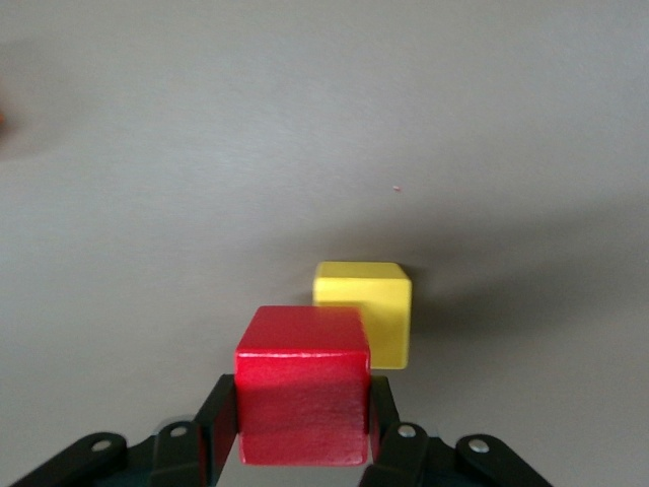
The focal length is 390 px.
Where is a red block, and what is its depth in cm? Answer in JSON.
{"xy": [300, 355], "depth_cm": 14.3}
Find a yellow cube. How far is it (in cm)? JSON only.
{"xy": [372, 286], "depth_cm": 19.5}
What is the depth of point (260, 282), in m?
0.24
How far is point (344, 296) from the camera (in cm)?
19.6
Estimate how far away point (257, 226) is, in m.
0.23
